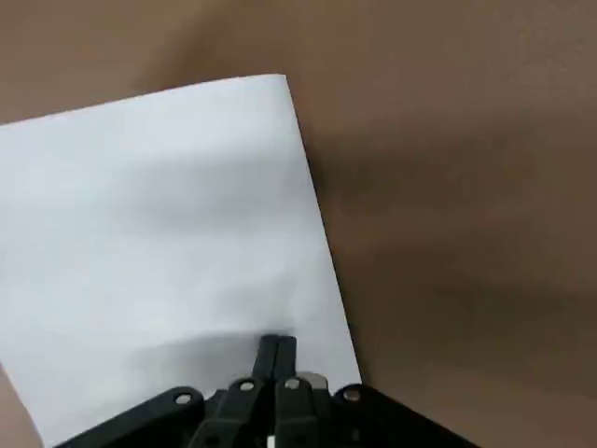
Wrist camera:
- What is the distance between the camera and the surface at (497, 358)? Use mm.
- 139 mm
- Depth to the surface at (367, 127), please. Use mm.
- 141 mm
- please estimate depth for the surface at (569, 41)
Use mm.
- 102 mm
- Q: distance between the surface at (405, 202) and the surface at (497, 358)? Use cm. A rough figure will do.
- 7 cm
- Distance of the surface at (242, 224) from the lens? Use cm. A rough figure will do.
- 15 cm
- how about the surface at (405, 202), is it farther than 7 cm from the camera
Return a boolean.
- True
